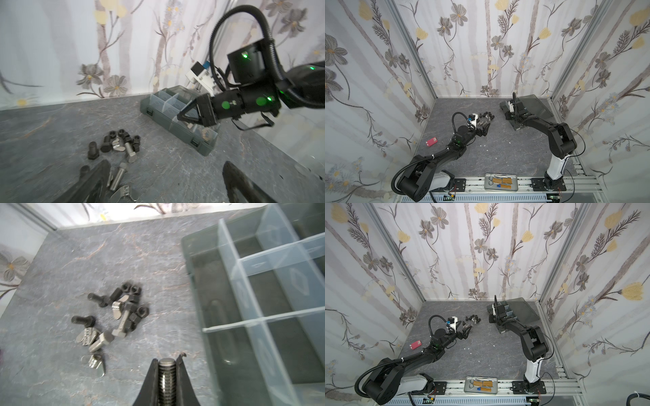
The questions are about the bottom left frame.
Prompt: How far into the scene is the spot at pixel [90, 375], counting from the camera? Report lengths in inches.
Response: About 9.1 inches

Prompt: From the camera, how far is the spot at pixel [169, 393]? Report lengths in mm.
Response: About 61 millimeters

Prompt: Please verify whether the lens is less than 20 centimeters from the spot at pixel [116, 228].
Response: Nope

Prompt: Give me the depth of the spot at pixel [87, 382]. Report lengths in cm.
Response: About 22.9 centimeters

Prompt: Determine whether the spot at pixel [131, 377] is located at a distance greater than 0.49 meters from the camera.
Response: Nope

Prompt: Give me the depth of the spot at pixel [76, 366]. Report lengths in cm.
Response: About 24.7 centimeters

